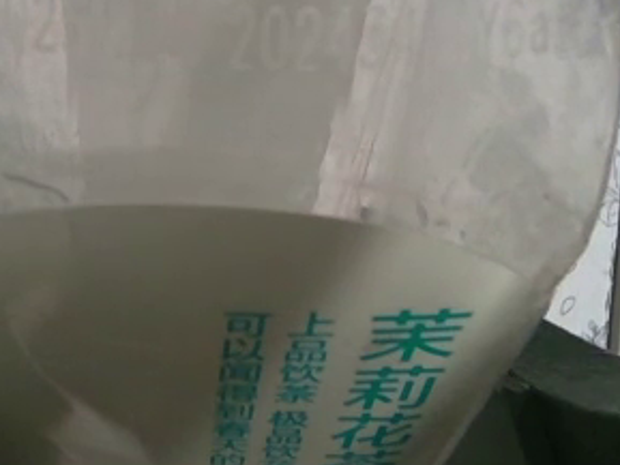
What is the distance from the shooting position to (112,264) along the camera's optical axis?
62 mm

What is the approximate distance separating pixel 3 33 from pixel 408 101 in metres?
0.030

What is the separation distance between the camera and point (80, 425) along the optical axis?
0.247 feet

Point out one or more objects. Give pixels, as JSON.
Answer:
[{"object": "clear bottle", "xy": [241, 142]}]

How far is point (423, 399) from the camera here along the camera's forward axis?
0.076 metres

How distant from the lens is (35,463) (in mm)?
83

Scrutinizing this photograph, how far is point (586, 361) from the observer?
89mm

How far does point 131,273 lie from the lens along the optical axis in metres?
0.062

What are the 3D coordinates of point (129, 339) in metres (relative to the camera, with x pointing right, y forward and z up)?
(-0.014, 0.066, -0.008)

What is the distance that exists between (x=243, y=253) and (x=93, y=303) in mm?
13

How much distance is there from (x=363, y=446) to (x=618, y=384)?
24 millimetres

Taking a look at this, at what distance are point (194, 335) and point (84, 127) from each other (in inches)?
0.71

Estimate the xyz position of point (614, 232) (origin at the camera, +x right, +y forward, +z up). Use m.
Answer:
(0.105, 0.313, 0.001)

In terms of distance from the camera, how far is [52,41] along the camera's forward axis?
58 mm

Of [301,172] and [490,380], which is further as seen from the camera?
[490,380]

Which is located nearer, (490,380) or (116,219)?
(116,219)

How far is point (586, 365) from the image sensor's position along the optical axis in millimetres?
89
